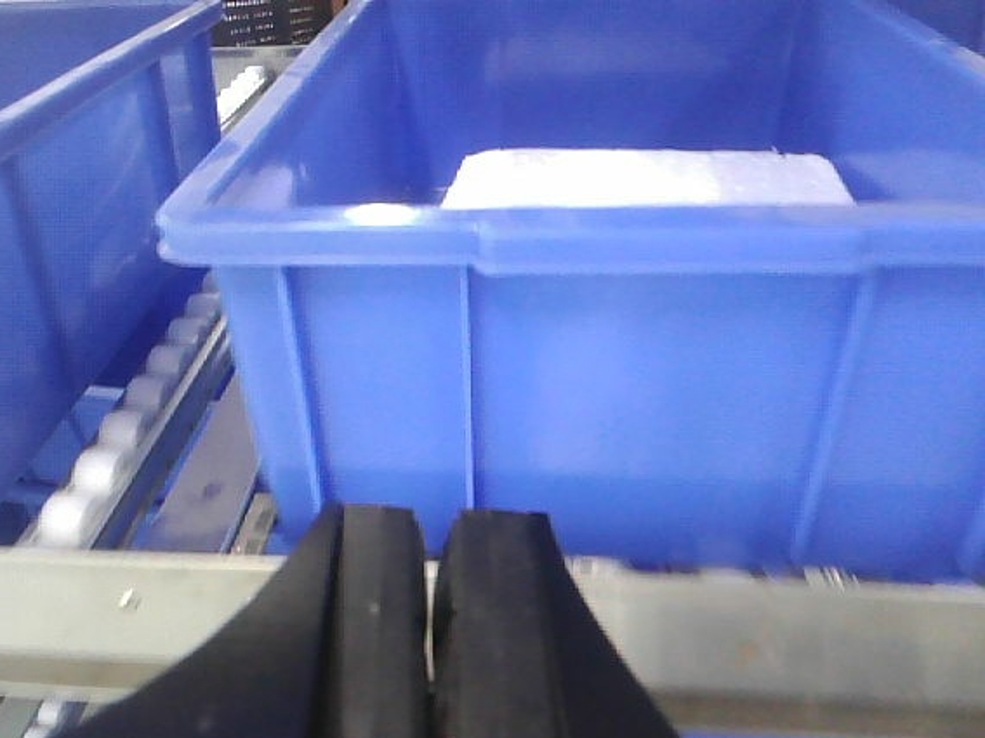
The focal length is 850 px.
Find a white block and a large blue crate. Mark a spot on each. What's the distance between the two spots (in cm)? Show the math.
White block: pixel (647, 179), depth ≈ 54.3 cm
Large blue crate: pixel (603, 330), depth ≈ 31.7 cm
Difference in the image plane ≈ 13.3 cm
Depth difference = 54.3 − 31.7 = 22.6 cm
Straight-line distance = √(difference in the image plane² + depth difference²) = √(13.3² + 22.6²) = 26.2 cm
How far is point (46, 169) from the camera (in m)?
0.444
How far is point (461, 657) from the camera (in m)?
0.085
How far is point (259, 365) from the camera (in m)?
0.344
